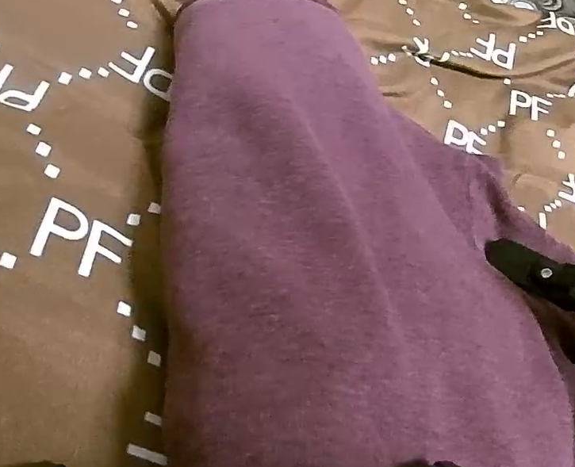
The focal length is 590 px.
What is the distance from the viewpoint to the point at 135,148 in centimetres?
22.8

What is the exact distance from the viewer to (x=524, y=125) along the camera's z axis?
0.398 meters

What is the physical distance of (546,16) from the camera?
16.82 inches

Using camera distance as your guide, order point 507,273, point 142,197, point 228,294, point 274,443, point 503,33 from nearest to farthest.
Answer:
1. point 274,443
2. point 228,294
3. point 142,197
4. point 507,273
5. point 503,33

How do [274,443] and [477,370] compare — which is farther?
[477,370]

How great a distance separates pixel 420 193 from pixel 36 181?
0.139 meters

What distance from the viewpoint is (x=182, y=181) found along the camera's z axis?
190mm

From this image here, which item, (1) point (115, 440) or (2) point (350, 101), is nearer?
(1) point (115, 440)

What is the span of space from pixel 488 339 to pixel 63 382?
0.460 feet

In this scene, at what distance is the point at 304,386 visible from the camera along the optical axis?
0.149 meters

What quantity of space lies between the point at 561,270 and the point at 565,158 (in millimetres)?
208

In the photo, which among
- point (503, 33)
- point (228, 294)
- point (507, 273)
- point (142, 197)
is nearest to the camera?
point (228, 294)

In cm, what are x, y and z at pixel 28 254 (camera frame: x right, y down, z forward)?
(-8.1, 0.5, 17.4)

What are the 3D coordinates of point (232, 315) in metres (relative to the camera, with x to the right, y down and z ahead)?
(-0.015, 0.022, 0.160)

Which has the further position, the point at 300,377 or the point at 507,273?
the point at 507,273

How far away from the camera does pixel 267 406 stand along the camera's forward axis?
0.476 feet

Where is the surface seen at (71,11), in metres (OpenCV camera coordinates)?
(-0.096, -0.106, 0.247)

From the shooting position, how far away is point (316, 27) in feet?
0.825

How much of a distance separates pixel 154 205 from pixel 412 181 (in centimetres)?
9.7

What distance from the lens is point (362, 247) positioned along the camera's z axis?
176 millimetres

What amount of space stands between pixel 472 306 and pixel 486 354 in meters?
0.018

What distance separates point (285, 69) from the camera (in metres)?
0.225

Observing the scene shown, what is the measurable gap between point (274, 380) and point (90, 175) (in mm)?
108
